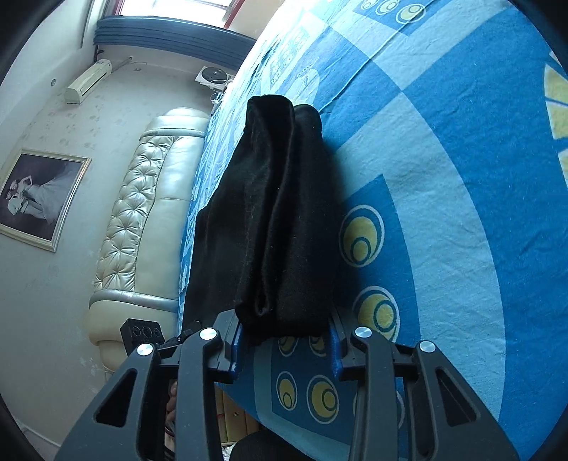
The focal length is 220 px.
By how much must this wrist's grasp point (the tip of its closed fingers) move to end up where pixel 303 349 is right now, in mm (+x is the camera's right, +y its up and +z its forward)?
(11, -46, 16)

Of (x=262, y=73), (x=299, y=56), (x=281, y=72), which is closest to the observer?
(x=299, y=56)

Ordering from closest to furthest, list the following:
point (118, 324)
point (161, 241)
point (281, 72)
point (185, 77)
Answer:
point (281, 72) < point (118, 324) < point (161, 241) < point (185, 77)

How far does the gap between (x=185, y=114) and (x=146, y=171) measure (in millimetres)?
666

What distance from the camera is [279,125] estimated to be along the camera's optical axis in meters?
0.12

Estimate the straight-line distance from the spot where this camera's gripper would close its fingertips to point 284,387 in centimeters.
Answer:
9.2

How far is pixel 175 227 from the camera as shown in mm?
1121

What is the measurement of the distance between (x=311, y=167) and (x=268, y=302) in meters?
0.07

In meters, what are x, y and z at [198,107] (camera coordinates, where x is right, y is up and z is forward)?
(-1.004, 1.470, 1.990)

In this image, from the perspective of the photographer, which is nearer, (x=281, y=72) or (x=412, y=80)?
(x=412, y=80)

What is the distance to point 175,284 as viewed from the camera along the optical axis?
100.4 centimetres

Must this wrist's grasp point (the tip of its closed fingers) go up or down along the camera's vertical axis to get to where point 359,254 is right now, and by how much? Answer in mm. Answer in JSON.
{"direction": "up", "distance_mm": 27}

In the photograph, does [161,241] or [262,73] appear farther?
[161,241]

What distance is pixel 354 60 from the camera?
142 millimetres

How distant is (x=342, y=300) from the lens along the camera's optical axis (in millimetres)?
122

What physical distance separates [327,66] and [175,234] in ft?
3.80

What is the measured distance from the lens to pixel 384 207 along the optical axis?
4.25 inches

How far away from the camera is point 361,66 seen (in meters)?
0.13

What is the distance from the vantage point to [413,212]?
0.302ft

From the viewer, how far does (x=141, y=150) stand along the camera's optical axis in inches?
50.35

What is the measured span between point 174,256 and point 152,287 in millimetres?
212

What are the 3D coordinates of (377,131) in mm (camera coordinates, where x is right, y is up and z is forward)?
(57, 67, 117)

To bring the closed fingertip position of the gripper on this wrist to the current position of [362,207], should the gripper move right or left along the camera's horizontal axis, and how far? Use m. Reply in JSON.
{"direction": "right", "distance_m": 0.043}

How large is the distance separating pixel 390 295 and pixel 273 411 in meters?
0.16

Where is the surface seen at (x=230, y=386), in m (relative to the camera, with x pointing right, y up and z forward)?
(-0.083, -0.218, 0.255)

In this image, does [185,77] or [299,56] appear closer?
[299,56]

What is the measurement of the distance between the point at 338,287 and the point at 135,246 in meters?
1.25
